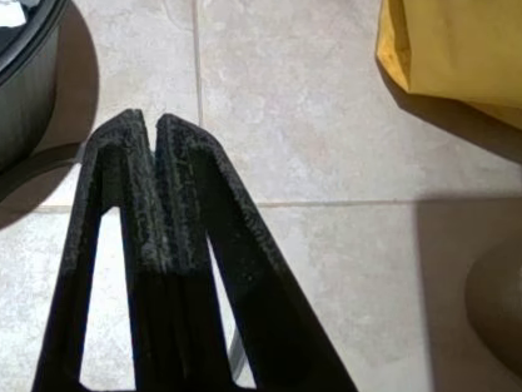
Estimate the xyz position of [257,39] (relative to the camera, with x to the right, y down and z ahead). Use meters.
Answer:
(-0.007, -0.139, 0.720)

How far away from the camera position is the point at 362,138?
0.720 m

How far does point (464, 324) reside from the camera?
70.5 centimetres

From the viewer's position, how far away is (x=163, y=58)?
701 millimetres

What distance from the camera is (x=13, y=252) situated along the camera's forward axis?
2.108ft

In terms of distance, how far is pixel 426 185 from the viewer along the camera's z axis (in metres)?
0.721

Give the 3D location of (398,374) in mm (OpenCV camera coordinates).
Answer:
(105, 143, 685)

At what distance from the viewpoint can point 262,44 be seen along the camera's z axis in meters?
0.720

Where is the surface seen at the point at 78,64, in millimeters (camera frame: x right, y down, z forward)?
(-161, -116, 686)

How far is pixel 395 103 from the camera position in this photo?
2.399 feet

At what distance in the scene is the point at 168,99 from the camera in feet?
2.282

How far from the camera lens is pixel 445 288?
70.7cm
